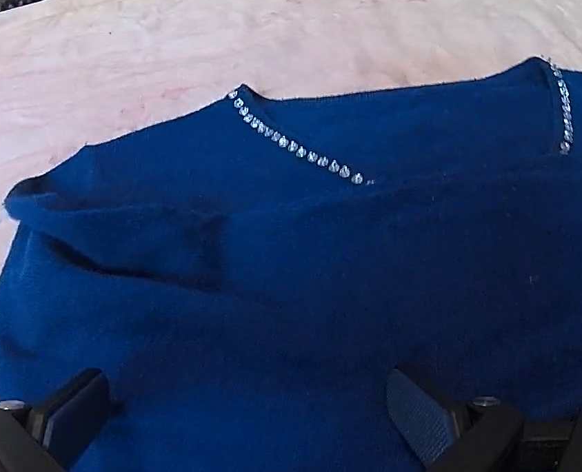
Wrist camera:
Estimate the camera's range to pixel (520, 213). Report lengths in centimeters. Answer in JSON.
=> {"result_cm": 19.1}
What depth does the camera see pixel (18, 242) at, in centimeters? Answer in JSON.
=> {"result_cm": 18.9}
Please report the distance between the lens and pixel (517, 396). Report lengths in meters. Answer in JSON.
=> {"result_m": 0.144}
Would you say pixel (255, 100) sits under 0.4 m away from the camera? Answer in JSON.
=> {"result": true}
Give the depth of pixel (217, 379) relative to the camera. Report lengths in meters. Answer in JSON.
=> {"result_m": 0.158}
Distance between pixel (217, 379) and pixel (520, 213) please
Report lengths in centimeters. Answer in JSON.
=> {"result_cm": 13.0}
